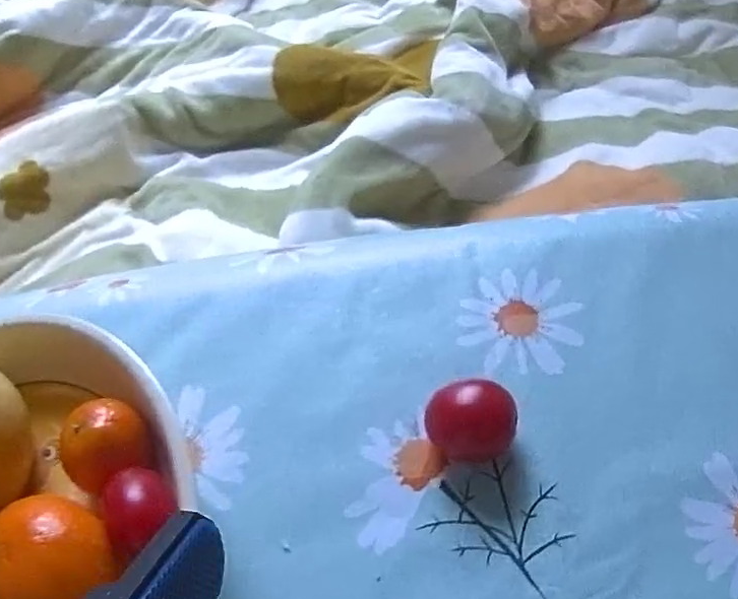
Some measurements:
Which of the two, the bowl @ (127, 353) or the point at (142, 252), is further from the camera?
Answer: The point at (142, 252) is more distant.
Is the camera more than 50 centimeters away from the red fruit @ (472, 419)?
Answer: No
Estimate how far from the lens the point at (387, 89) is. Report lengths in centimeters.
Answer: 60.5 centimeters from the camera.
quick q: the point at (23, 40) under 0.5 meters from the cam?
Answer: No
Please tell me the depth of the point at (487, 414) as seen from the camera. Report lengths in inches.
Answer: That's 8.3 inches.
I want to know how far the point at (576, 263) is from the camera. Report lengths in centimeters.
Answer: That's 27.5 centimeters.
